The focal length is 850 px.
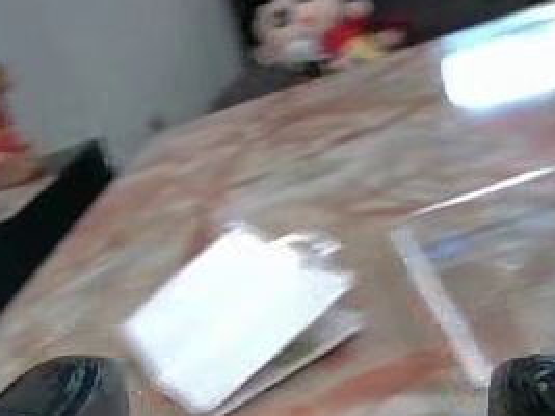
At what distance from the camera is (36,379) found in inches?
3.24

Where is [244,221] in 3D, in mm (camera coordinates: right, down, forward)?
(-23, 10, 587)

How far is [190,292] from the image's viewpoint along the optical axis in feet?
1.376

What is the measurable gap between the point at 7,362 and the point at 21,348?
0.017 m

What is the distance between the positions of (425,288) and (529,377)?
298 mm

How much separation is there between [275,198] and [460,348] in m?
0.296

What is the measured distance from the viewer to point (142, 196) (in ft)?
2.489

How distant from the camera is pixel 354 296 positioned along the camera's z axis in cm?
40.7

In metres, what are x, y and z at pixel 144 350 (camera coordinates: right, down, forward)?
(-0.065, 0.069, 0.402)

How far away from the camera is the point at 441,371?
32.1 centimetres

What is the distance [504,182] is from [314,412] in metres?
0.212

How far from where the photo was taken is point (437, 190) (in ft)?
1.658

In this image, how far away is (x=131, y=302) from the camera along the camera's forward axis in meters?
0.515

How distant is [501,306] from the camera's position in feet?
1.141

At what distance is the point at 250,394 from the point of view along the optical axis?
34.6cm

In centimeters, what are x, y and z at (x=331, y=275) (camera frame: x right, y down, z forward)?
(2.4, 3.0, 37.6)
